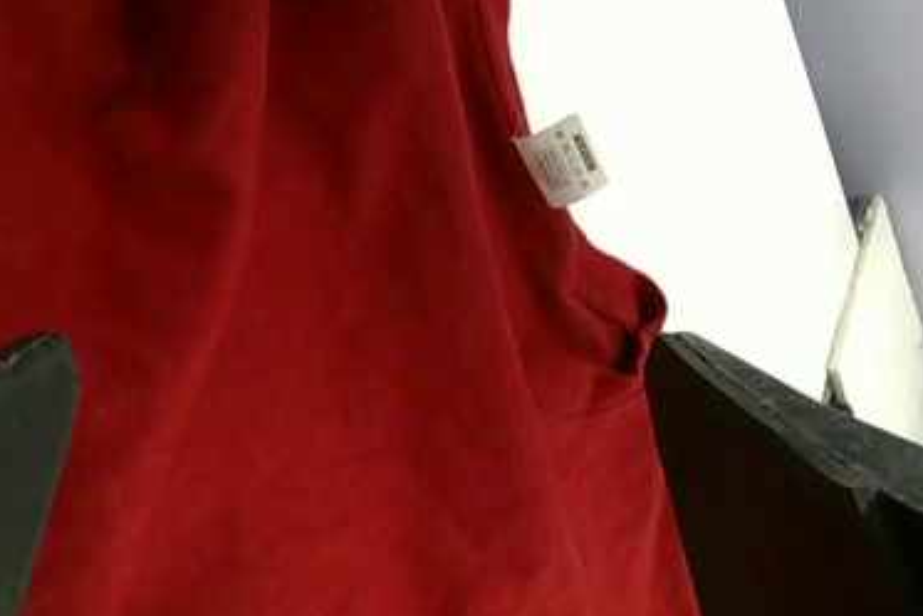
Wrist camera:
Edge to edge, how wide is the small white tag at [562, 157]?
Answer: 20 mm.
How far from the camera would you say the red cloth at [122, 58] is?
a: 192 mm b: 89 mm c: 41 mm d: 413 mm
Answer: a
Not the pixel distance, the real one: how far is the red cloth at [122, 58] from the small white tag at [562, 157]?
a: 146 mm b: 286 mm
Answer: a
